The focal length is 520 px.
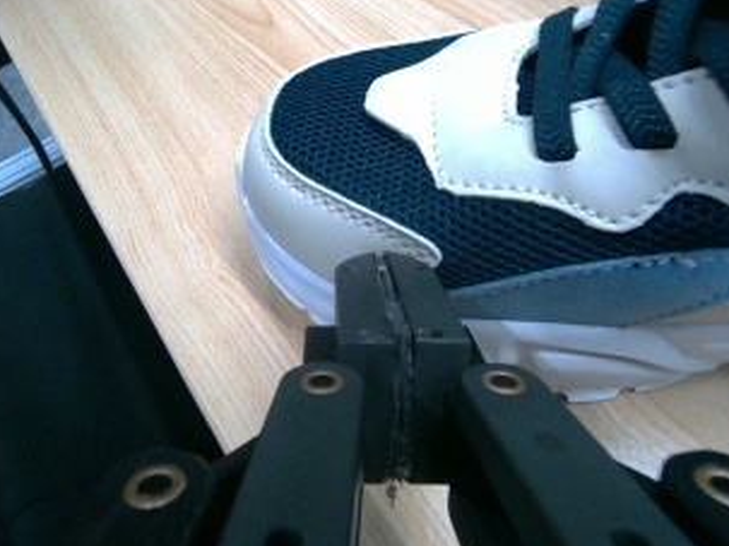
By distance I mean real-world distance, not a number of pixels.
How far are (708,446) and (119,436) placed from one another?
0.18 meters

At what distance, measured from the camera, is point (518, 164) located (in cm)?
10.7

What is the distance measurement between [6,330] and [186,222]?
0.388 feet

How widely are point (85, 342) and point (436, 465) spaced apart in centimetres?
18.4

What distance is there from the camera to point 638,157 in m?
0.10

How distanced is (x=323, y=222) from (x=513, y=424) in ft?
0.21

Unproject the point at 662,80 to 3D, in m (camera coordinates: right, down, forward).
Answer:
(0.055, -0.036, 0.099)

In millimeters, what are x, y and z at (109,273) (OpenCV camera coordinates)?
(-115, 0, 229)

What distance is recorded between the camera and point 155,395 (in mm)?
200

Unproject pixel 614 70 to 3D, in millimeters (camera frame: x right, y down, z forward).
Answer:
(49, -40, 105)

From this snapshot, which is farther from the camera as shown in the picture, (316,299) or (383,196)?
(316,299)

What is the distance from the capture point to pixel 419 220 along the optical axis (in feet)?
0.32

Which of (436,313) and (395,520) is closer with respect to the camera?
(436,313)

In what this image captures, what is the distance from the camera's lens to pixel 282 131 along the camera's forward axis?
129mm

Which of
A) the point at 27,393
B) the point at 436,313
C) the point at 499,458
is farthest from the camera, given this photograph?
the point at 27,393

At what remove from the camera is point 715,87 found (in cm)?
9.5

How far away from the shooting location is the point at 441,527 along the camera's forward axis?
11.5cm

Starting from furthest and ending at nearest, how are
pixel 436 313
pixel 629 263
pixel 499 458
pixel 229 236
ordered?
pixel 229 236, pixel 629 263, pixel 436 313, pixel 499 458

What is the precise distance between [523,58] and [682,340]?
70 millimetres

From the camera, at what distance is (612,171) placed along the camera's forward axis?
101 mm

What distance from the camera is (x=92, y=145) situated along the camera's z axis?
0.19 meters

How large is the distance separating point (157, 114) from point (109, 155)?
25 mm

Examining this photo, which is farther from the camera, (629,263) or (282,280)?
(282,280)
